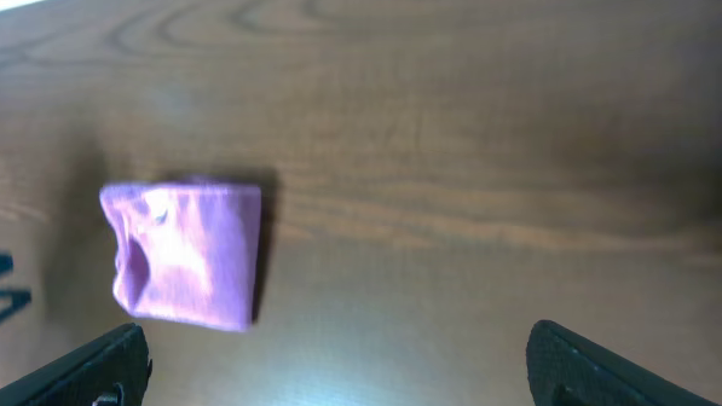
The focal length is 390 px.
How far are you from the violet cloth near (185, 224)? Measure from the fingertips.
approximately 0.253 metres

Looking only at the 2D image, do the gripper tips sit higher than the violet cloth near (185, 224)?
no

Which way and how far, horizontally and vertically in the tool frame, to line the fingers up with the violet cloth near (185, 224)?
left: 0.120 metres / down: 0.071 metres

